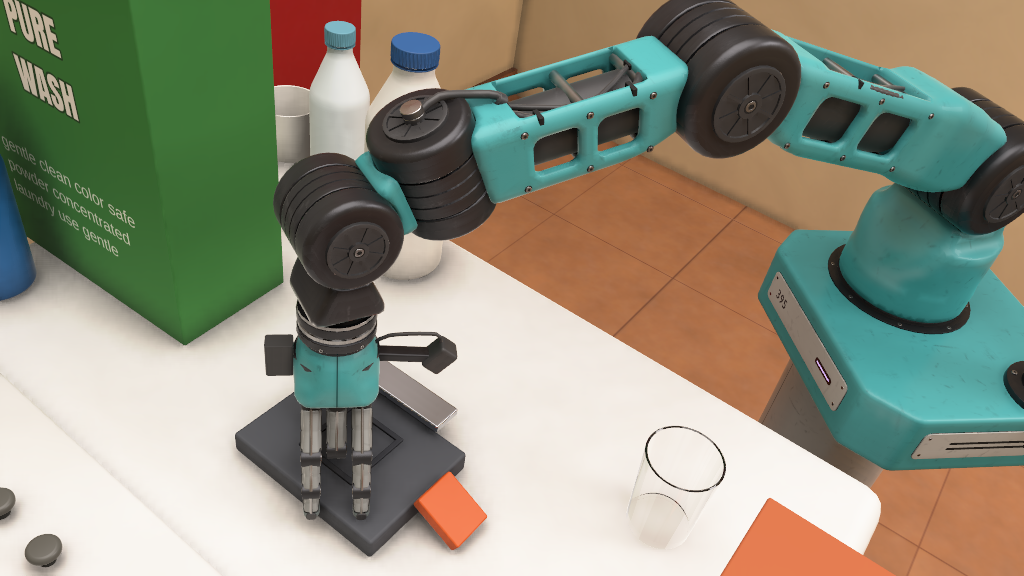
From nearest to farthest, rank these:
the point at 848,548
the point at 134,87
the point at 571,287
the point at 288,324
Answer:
the point at 848,548 < the point at 134,87 < the point at 288,324 < the point at 571,287

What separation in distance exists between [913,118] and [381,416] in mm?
528

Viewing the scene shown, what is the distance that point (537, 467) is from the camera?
75.2 cm

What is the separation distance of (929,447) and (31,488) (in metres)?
0.813

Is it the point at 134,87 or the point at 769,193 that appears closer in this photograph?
the point at 134,87

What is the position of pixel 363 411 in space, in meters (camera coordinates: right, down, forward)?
(-0.115, 0.096, 0.645)

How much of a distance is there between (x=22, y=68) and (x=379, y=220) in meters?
0.400

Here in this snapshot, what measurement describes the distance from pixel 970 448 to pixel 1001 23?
1.676m

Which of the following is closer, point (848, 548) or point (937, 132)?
point (848, 548)

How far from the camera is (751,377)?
2137 mm

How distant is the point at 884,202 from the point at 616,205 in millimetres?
1748

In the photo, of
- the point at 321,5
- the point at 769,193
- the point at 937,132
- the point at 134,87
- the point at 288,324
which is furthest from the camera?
the point at 769,193

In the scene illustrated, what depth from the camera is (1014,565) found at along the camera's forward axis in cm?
180.5

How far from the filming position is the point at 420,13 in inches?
97.82

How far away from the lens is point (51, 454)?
679mm

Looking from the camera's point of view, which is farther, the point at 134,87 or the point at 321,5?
the point at 321,5

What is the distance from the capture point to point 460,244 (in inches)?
93.94

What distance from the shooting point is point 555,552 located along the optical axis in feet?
2.260

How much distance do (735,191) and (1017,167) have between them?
6.528 ft

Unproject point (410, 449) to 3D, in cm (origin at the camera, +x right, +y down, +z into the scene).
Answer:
(-8.8, 14.0, 72.0)

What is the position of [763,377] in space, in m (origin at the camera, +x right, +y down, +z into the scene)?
(0.647, 0.230, 2.143)

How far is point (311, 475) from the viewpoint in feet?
2.105

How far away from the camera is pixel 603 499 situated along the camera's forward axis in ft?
2.414
